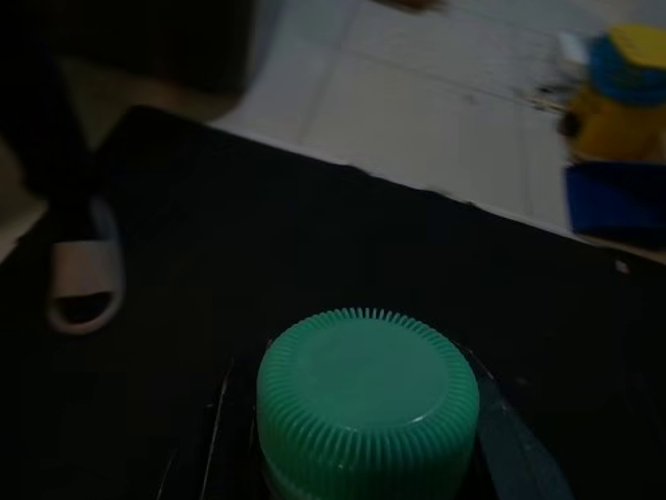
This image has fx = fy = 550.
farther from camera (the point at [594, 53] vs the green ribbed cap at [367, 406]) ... The point at [594, 53].
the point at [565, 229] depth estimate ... 124.1 centimetres.
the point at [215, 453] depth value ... 7.2 centimetres.
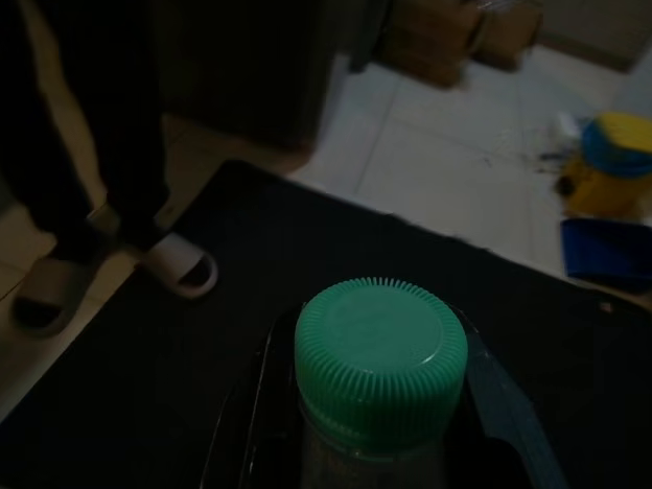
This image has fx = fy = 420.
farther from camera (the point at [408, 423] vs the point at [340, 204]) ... The point at [340, 204].
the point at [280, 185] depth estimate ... 119.4 centimetres.
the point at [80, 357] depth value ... 80.2 centimetres.
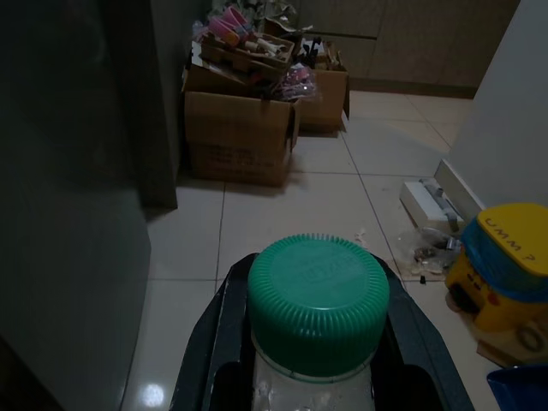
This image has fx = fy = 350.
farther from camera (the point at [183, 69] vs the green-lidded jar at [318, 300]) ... The point at [183, 69].
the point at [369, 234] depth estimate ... 115.0 centimetres.
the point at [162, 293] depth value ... 91.7 centimetres.
